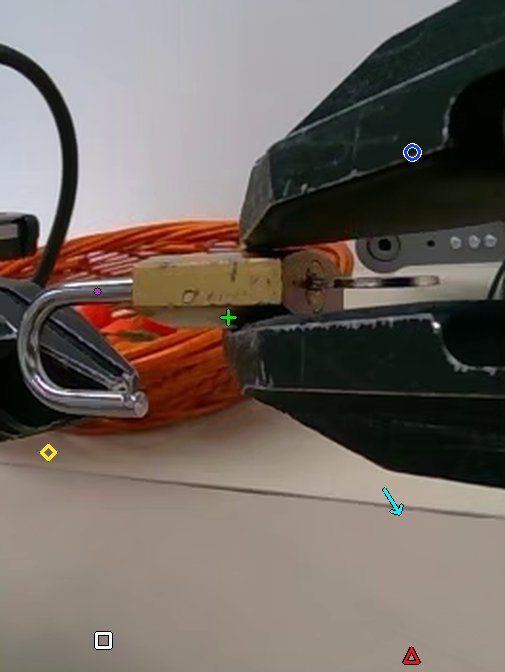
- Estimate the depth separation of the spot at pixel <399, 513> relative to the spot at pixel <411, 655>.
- My estimate is 7.9 cm.
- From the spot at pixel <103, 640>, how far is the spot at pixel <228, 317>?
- roughly 20.3 cm
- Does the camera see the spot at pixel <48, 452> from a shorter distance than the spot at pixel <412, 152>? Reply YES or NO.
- NO
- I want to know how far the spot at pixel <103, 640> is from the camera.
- I'd estimate 26.8 cm.
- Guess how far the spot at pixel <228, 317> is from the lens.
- About 10.6 cm from the camera.
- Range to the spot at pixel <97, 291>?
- Looks like 12.3 cm.
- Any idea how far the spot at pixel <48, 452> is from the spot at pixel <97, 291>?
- approx 32.9 cm
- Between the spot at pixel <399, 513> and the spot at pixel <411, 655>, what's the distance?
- roughly 8.5 cm
